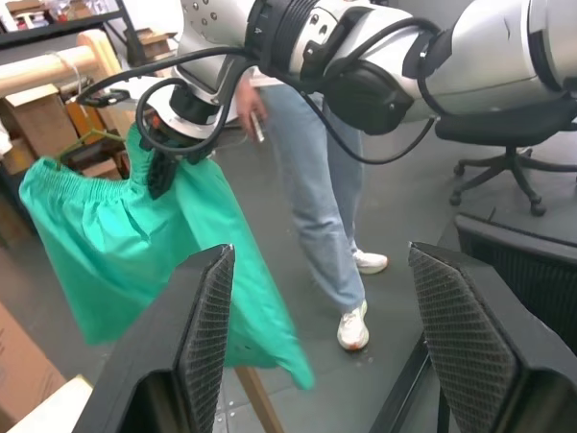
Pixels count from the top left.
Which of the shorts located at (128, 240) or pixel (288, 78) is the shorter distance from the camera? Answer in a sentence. Pixel (288, 78) sits closer.
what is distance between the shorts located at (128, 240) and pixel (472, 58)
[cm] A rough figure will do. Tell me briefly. roughly 34 cm
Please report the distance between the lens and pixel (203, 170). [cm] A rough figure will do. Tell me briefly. Roughly 38 cm from the viewpoint.
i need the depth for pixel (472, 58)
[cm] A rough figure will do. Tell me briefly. Close to 24 cm.
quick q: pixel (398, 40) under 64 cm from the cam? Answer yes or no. yes
